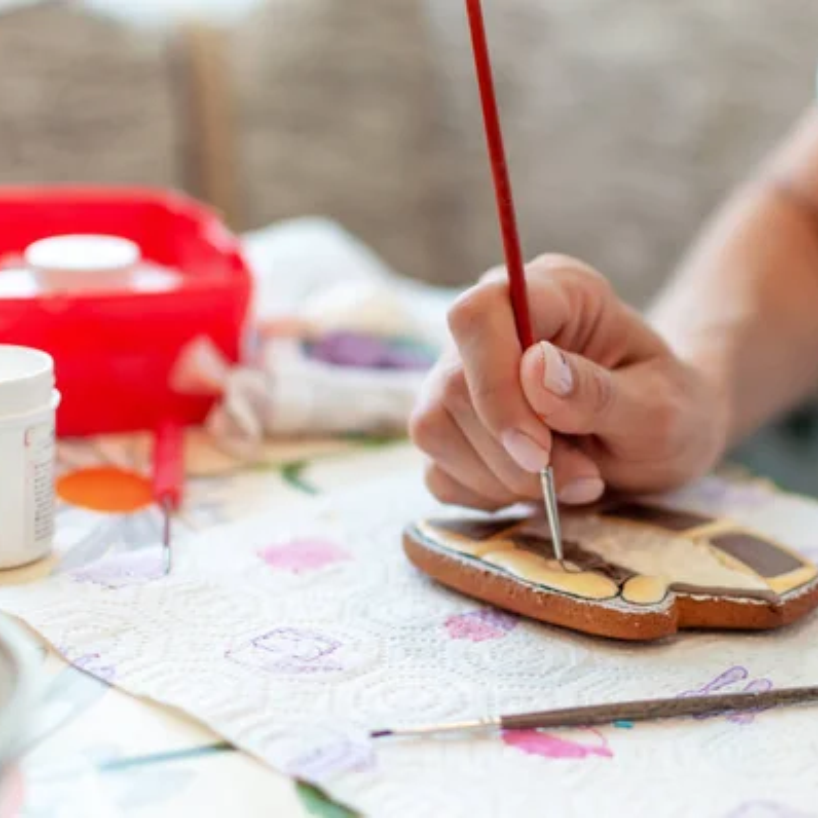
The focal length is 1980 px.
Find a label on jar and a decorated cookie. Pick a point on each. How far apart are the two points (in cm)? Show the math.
Label on jar: pixel (40, 479), depth: about 57.2 cm
Decorated cookie: pixel (623, 570), depth: about 56.7 cm
Offset across the image: about 17.0 cm
Depth offset = 57.2 - 56.7 = 0.5 cm
Distance = sqrt(offset across the image^2 + depth offset^2) = sqrt(17.0^2 + 0.5^2) = 17.0 cm
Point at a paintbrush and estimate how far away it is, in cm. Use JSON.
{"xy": [722, 703], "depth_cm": 51.9}
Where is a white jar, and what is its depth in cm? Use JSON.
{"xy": [83, 262], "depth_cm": 67.9}
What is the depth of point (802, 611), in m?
0.561
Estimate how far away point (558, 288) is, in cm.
58.9
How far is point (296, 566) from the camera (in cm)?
58.8
